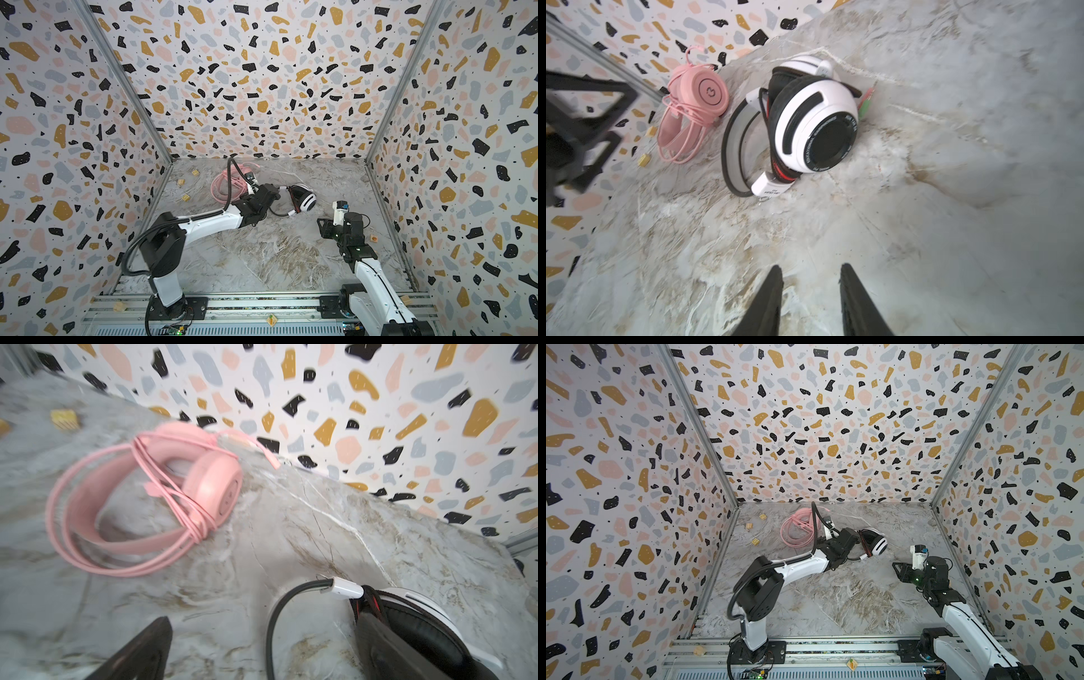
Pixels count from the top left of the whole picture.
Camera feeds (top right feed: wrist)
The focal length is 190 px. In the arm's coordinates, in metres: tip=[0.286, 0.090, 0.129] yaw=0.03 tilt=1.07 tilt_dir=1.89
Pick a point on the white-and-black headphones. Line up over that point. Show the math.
White-and-black headphones: pixel (816, 122)
Where the gripper would land: (864, 279)
Error right in the image ~ -0.002 m
Error up in the image ~ 0.111 m
Image right, in the arm's axes = (cos(yaw), sin(yaw)) = (cos(0.03), sin(0.03)) = (1.000, 0.030)
Image up, in the arm's axes = (-sin(yaw), cos(yaw)) = (-0.030, 1.000)
Move = error right * image right + error up * image up = -0.002 * (1.000, 0.030) + 0.111 * (-0.030, 1.000) = (-0.005, 0.111) m
Goal = tip + move = (0.286, 0.090) + (-0.005, 0.111) = (0.281, 0.201) m
Length of the move = sqrt((-0.005)**2 + 0.111**2) = 0.111 m
Lined up before the move (within 0.02 m)? 0.111 >= 0.02, so no
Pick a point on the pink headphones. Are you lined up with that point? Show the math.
Pink headphones: pixel (698, 104)
Where the gripper would land: (864, 279)
Error right in the image ~ -0.278 m
Error up in the image ~ 0.297 m
Image right, in the arm's axes = (cos(yaw), sin(yaw)) = (cos(0.03), sin(0.03)) = (1.000, 0.030)
Image up, in the arm's axes = (-sin(yaw), cos(yaw)) = (-0.030, 1.000)
Move = error right * image right + error up * image up = -0.278 * (1.000, 0.030) + 0.297 * (-0.030, 1.000) = (-0.287, 0.289) m
Goal = tip + move = (0.286, 0.090) + (-0.287, 0.289) = (-0.001, 0.379) m
Length of the move = sqrt((-0.287)**2 + 0.289**2) = 0.407 m
Lined up (within 0.02 m)? 0.407 >= 0.02, so no
